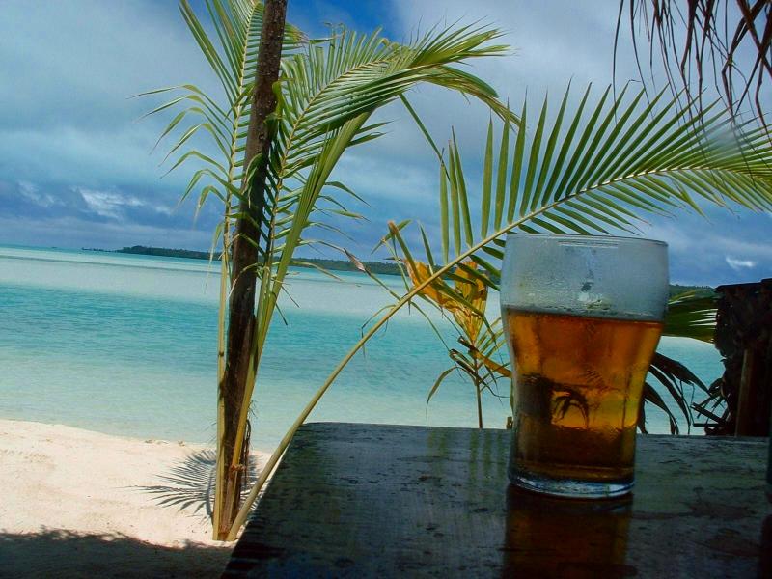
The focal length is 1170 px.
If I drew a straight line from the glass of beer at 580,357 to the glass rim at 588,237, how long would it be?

They're about 56mm apart.

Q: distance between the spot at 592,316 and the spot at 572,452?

Around 67mm, point to point.

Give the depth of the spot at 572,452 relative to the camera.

It's about 556mm away.

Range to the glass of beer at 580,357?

It's about 545mm away.

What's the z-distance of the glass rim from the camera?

Its depth is about 548mm.

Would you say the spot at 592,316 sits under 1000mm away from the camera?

Yep.

